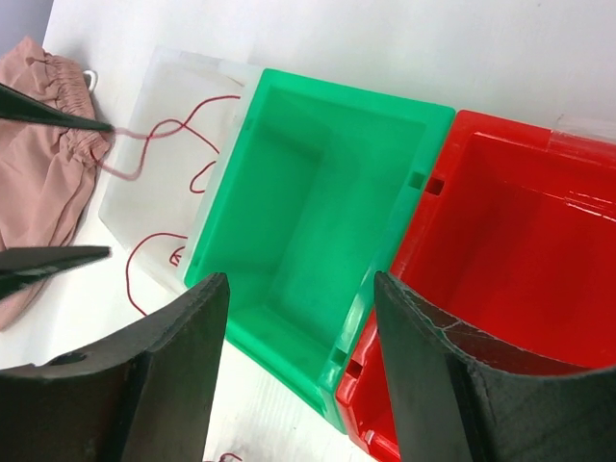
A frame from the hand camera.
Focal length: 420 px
Which one is more in the foreground, pixel [602, 398] or pixel [597, 45]? That's pixel [602, 398].
Which one is more in the foreground, pixel [300, 146] or pixel [543, 285]? That's pixel [543, 285].
Which one is more in the foreground, pixel [64, 242] or pixel [321, 213]? That's pixel [321, 213].
How distant is pixel [377, 202] from pixel [543, 285]? They're about 4.3 inches apart.
